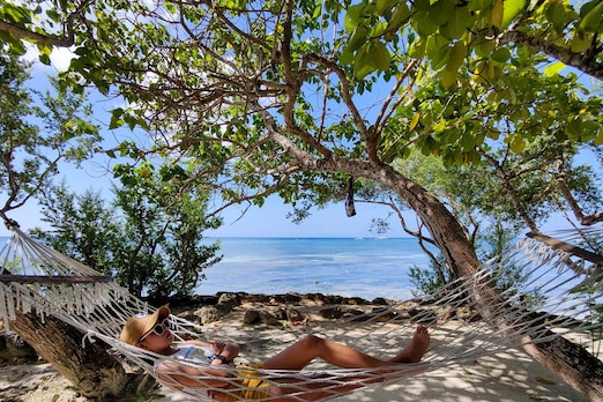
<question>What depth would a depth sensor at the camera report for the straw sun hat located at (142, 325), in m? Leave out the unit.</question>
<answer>1.74</answer>
